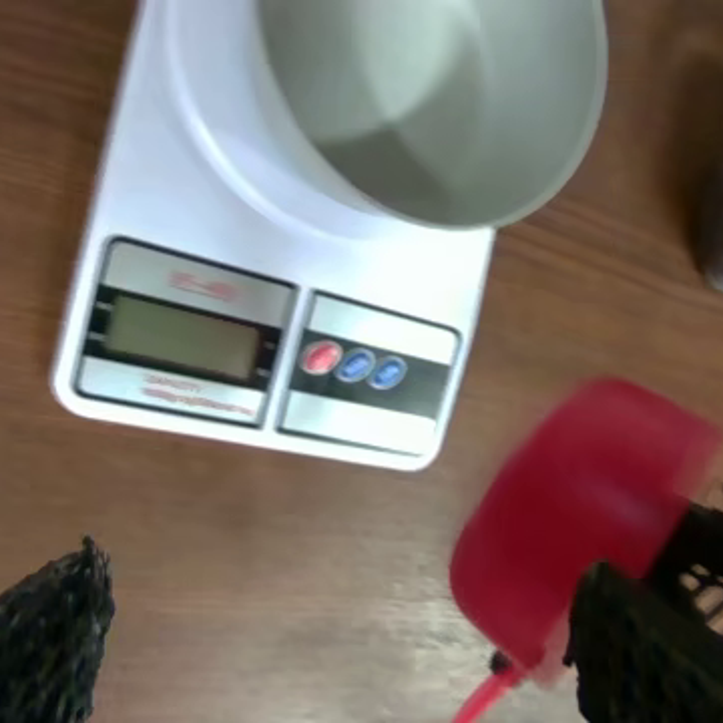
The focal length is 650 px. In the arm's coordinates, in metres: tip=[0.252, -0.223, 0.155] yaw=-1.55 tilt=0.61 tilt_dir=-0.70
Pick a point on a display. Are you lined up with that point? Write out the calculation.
Display: pixel (171, 334)
Spot straight below the gripper: (163, 444)
Gap right in the image: about -0.001 m
Gap up in the image: about 0.042 m
Image right, in the arm's axes = (cos(yaw), sin(yaw)) = (cos(-1.55), sin(-1.55)) = (0.021, -1.000)
Image up, in the arm's axes = (-sin(yaw), cos(yaw)) = (1.000, 0.021)
Move = gap right * image right + gap up * image up = -0.001 * (0.021, -1.000) + 0.042 * (1.000, 0.021) = (0.042, 0.002) m
Target = tip + move = (0.252, -0.223) + (0.042, 0.002) = (0.294, -0.221) m
Distance to move = sqrt(0.042^2 + 0.002^2) = 0.042 m
Lined up (within 0.02 m)? 0.042 >= 0.02, so no
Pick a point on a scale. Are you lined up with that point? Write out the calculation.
Scale: pixel (274, 308)
Spot straight below the gripper: (163, 444)
Gap right in the image: about 0.036 m
Gap up in the image: about 0.052 m
Image right, in the arm's axes = (cos(yaw), sin(yaw)) = (cos(-1.55), sin(-1.55)) = (0.021, -1.000)
Image up, in the arm's axes = (-sin(yaw), cos(yaw)) = (1.000, 0.021)
Move = gap right * image right + gap up * image up = 0.036 * (0.021, -1.000) + 0.052 * (1.000, 0.021) = (0.053, -0.035) m
Target = tip + move = (0.252, -0.223) + (0.053, -0.035) = (0.305, -0.258) m
Distance to move = sqrt(0.053^2 + (-0.035)^2) = 0.064 m
Lined up (within 0.02 m)? 0.064 >= 0.02, so no
